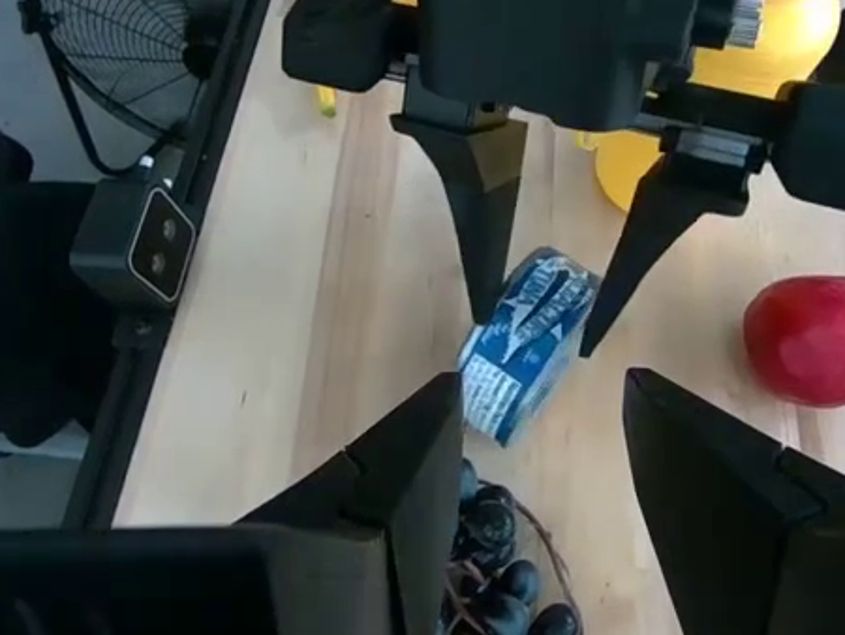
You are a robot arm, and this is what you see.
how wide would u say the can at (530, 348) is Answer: 0.036 metres
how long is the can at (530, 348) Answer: 0.078 metres
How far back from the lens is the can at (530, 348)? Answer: 0.230 metres
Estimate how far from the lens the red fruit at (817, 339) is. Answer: 0.270 metres
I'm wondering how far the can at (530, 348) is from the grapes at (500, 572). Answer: 0.095 metres
